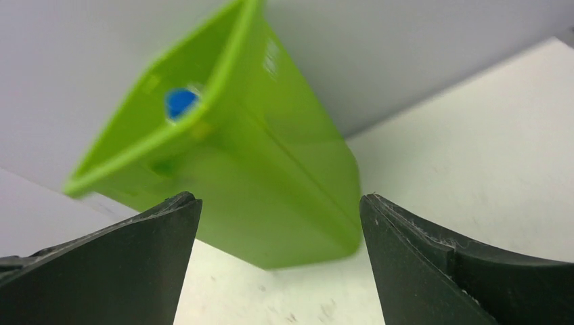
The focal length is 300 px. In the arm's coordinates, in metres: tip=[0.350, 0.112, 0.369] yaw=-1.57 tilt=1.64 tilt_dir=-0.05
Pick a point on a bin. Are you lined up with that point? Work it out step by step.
Bin: pixel (254, 152)
Where the gripper would land if lowered vertically: below the image
Offset right in the image ≈ -0.079 m
Offset up in the image ≈ 0.137 m
Image right, in the arm's axes = (cos(yaw), sin(yaw)) = (cos(-1.57), sin(-1.57)) = (0.001, -1.000)
Image up, in the arm's axes = (-sin(yaw), cos(yaw)) = (1.000, 0.001)
Move = offset right × image right + offset up × image up = -0.079 × (0.001, -1.000) + 0.137 × (1.000, 0.001) = (0.137, 0.079) m
Goal = tip + move = (0.350, 0.112) + (0.137, 0.079) = (0.487, 0.191) m
Distance to move = √(0.137² + 0.079²) = 0.158 m
Lined up (within 0.02 m)? 0.158 ≥ 0.02, so no
